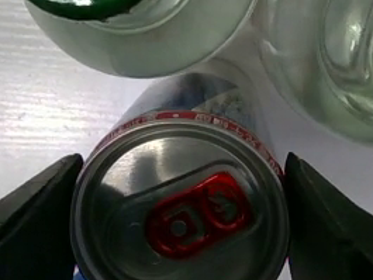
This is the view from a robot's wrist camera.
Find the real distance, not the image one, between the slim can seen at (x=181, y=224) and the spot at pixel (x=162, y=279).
About 0.6 inches.
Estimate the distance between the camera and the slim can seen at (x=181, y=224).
That's 5.0 inches.
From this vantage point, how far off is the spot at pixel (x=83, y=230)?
5.1 inches, roughly.
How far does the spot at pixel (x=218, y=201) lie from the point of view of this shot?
The camera is 4.9 inches from the spot at pixel (x=218, y=201).
